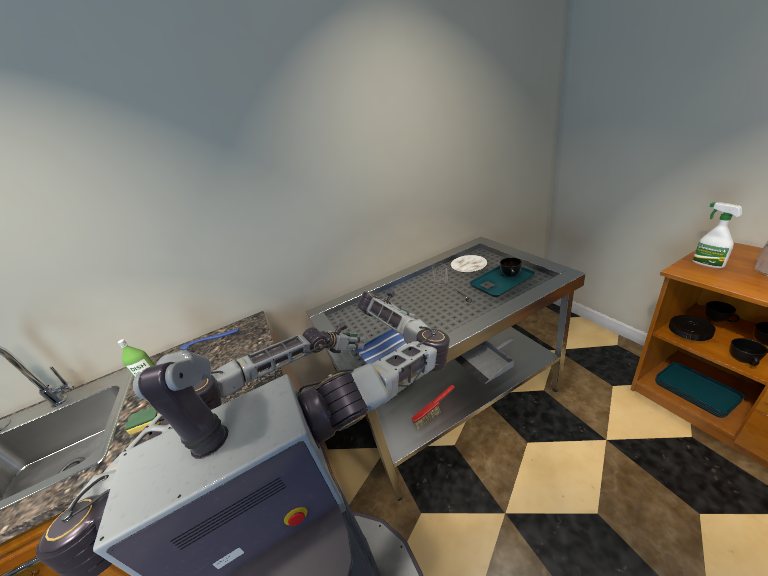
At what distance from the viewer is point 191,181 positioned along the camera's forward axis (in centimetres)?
122.5

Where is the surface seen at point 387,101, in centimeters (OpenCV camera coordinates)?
(1.6, -87.0, 144.6)

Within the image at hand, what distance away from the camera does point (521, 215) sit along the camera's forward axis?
214.3 cm

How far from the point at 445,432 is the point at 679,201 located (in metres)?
1.669

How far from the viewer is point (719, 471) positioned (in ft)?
4.540

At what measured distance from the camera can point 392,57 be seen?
1.384m

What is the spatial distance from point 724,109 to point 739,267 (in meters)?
0.681

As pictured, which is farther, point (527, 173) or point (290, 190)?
point (527, 173)

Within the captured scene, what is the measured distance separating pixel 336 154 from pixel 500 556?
1872mm

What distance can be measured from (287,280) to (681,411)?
6.967ft

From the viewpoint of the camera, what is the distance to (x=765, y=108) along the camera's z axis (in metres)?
1.234

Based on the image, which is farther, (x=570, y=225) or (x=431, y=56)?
(x=570, y=225)

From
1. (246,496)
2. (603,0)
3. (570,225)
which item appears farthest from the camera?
(570,225)

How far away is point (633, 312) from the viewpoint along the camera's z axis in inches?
79.58

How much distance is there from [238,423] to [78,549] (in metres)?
0.302

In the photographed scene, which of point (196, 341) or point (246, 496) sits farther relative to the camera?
point (196, 341)

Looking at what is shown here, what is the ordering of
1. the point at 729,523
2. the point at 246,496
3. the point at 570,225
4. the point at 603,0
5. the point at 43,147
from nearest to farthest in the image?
the point at 246,496
the point at 43,147
the point at 729,523
the point at 603,0
the point at 570,225

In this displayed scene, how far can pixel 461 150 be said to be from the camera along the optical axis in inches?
68.02

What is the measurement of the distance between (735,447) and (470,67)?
2.207 meters

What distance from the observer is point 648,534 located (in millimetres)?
1252

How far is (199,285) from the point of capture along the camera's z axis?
138.3 centimetres

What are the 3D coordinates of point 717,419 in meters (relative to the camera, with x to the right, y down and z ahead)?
(1.598, 0.630, 1.486)

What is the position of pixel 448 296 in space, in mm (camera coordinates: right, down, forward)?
(324, 43, 1560)
